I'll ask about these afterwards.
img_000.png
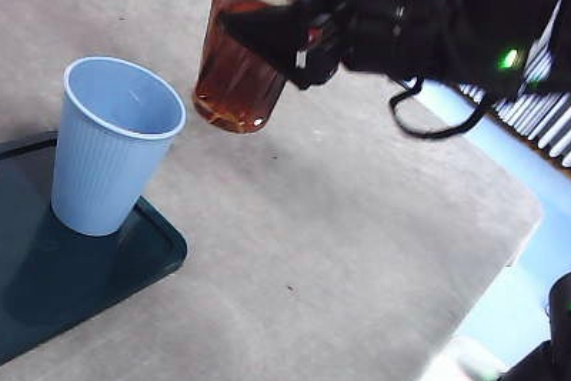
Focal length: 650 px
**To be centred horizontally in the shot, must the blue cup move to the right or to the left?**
right

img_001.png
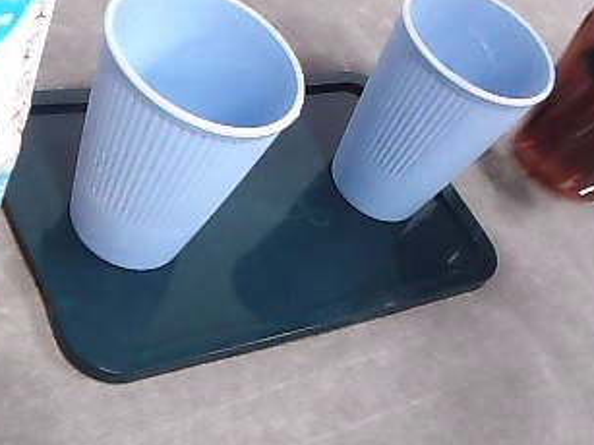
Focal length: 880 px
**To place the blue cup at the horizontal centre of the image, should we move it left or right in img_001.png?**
left

